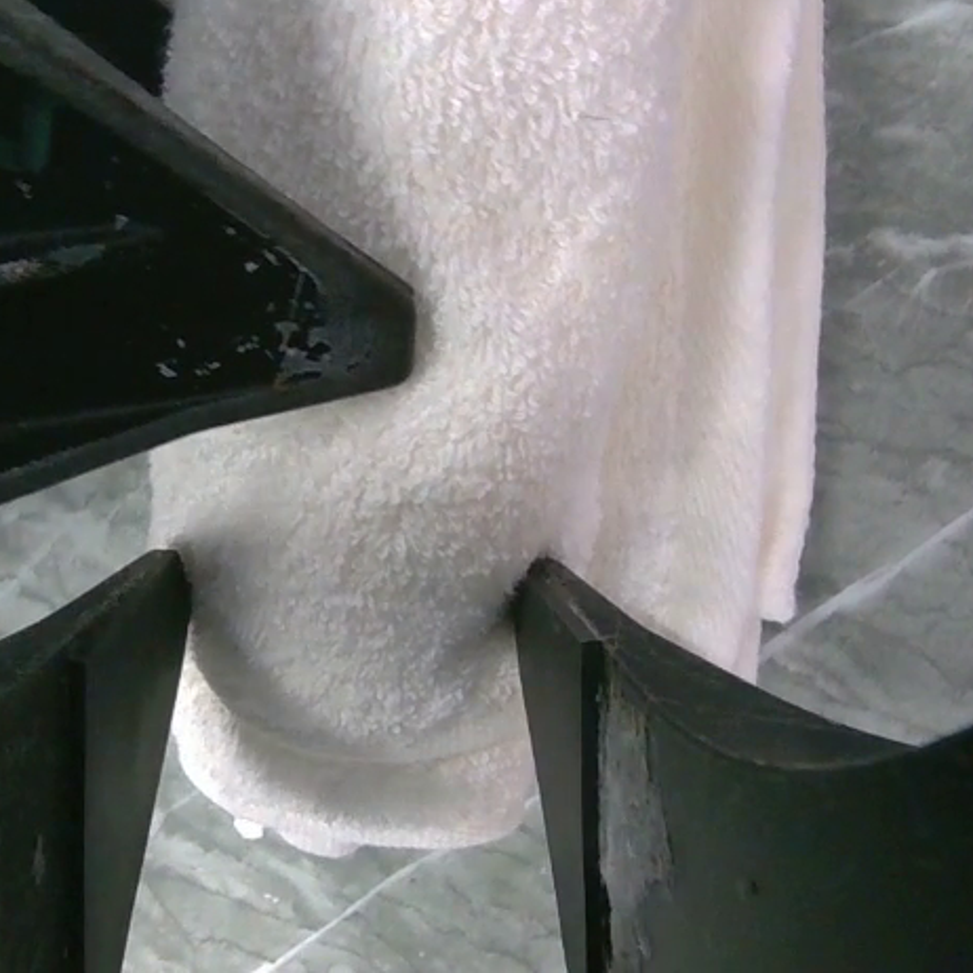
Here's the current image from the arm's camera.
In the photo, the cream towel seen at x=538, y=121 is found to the right of the gripper.
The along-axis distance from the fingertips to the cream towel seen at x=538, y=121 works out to 2.4 cm.
